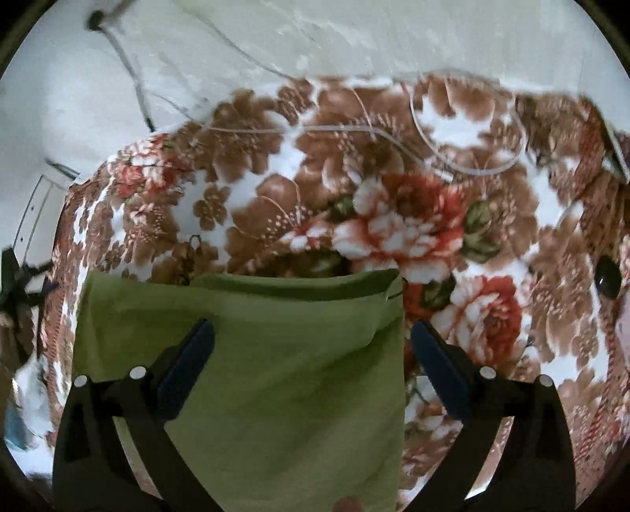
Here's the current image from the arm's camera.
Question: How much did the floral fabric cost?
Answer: I can't tell its price from the photo.

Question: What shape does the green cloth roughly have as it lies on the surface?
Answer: Roughly rectangular

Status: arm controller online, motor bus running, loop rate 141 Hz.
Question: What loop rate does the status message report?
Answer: 141 Hz

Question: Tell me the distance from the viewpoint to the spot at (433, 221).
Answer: 280 millimeters

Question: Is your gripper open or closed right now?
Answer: My gripper is open.

